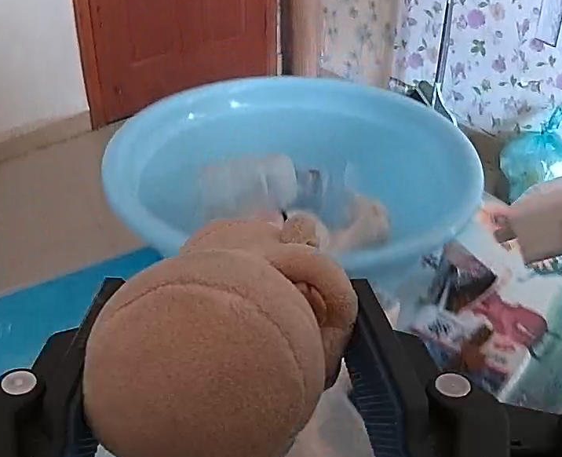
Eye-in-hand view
In this photo, of the surface at x=470, y=71 and the tan plush toy at x=206, y=386, the one closer to the camera is the tan plush toy at x=206, y=386.
The depth of the surface at x=535, y=13 exceeds that of the surface at x=377, y=261 by 953 mm.
The z-distance from the camera to the surface at x=390, y=89 is 1728 mm.
The picture puts the surface at x=9, y=414 at a depth of 64 mm.
The nearer to the camera, of the surface at x=365, y=37 and the surface at x=54, y=441, is the surface at x=54, y=441.
